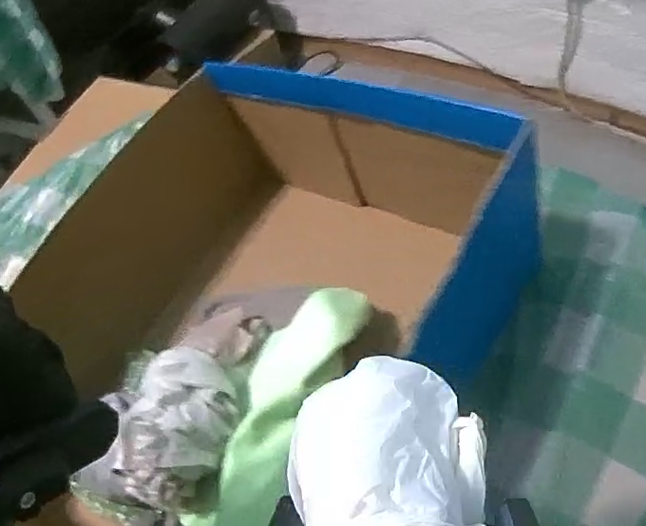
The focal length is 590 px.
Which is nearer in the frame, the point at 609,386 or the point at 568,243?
the point at 609,386

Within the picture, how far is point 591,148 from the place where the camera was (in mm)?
845

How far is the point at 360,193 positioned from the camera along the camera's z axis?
0.390 meters

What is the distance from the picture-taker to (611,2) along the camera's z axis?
70.1 cm

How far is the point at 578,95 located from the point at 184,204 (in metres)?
0.733

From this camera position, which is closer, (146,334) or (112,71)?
(146,334)

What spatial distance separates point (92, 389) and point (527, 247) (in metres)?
0.288

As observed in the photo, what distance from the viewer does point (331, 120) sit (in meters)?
0.343

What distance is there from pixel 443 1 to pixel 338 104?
2.289 feet

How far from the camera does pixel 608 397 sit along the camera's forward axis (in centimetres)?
26.4

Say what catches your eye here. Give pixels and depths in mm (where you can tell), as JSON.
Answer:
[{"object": "light green cloth", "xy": [286, 419]}, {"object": "crumpled grey fabric", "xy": [181, 419], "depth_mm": 257}]

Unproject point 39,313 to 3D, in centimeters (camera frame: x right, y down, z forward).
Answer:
(-17.0, 2.3, 32.2)

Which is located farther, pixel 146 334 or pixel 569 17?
pixel 569 17

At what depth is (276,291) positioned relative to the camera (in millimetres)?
366

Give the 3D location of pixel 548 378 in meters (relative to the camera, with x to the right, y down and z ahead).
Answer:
(0.115, 0.057, 0.281)

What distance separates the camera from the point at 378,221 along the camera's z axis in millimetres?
389

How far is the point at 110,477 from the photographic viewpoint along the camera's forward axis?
287 millimetres

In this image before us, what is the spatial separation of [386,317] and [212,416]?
0.127 meters
